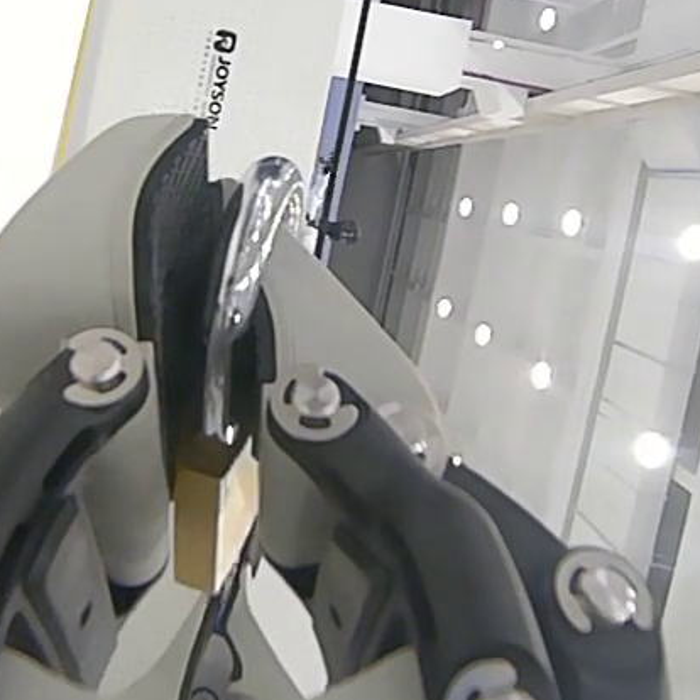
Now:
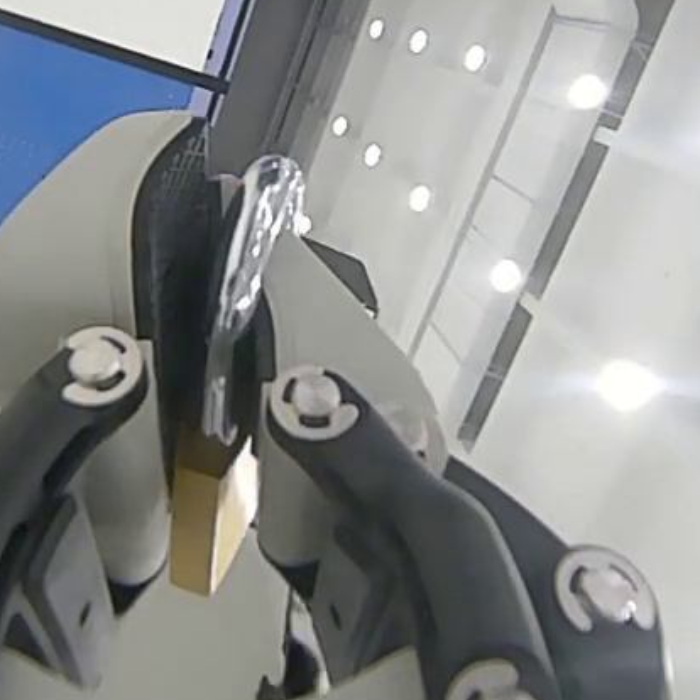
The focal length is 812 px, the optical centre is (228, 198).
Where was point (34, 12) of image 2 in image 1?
hidden
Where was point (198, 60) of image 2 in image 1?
hidden
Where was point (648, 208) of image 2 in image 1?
out of view
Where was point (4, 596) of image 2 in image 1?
on the gripper
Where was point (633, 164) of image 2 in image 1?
out of view
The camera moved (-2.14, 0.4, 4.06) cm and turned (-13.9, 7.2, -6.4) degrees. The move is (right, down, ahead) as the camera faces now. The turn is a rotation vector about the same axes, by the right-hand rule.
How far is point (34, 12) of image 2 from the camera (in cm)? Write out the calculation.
Match in image 1: hidden, so can't triangulate
Depth by eye ≈ 299.2 cm
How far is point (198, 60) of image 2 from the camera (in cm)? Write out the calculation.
Match in image 1: hidden, so can't triangulate
Depth by eye ≈ 307.0 cm
